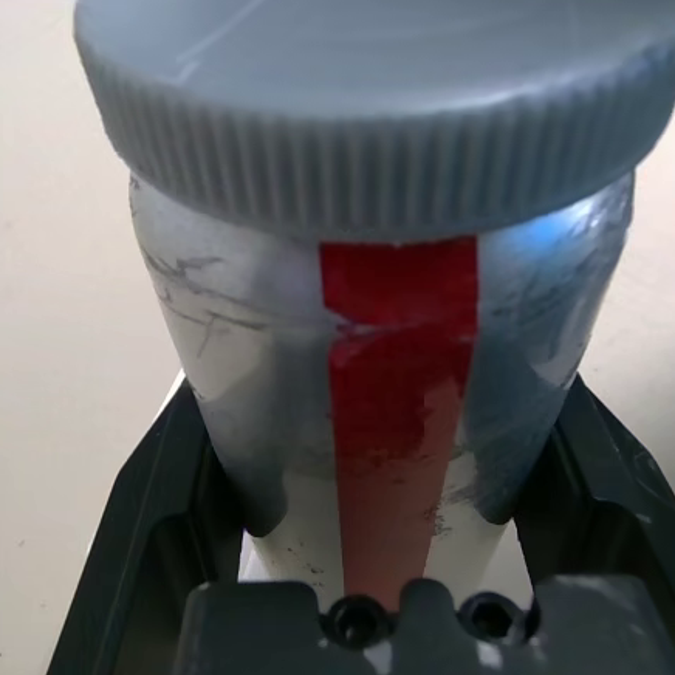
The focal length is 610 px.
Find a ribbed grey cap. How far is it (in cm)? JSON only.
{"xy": [364, 104], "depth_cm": 4.4}
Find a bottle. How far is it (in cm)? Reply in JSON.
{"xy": [381, 158], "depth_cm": 4.6}
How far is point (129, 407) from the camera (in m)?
0.290
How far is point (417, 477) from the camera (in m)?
0.075
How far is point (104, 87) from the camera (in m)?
0.052
